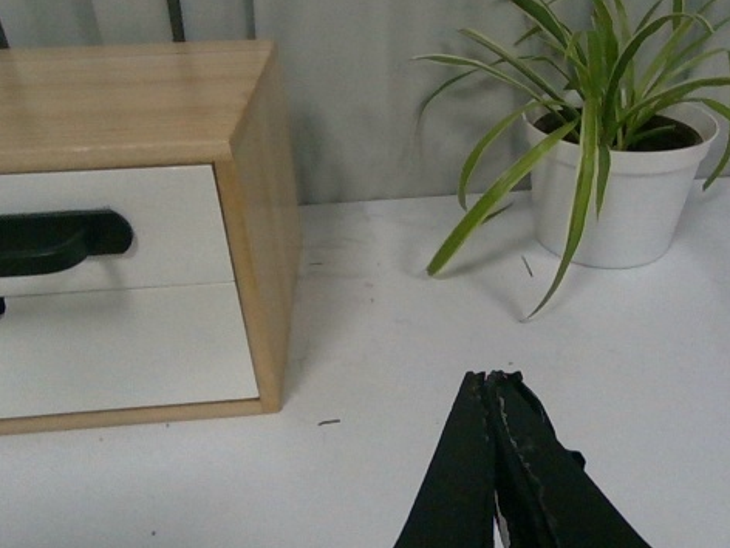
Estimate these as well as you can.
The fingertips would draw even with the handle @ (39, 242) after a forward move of 8.2 in.
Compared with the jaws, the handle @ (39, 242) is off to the left.
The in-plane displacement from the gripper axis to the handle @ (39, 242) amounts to 8.1 in to the left and 3.6 in down.
